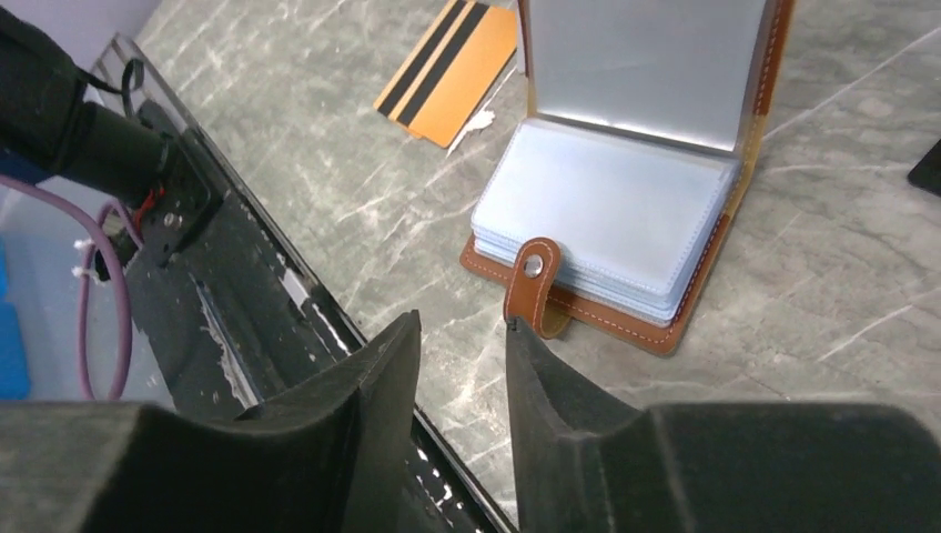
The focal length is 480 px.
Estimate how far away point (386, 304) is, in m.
0.252
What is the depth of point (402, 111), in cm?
28.9
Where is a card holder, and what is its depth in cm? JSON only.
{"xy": [621, 178], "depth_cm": 19.4}
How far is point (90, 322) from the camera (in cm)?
39.2
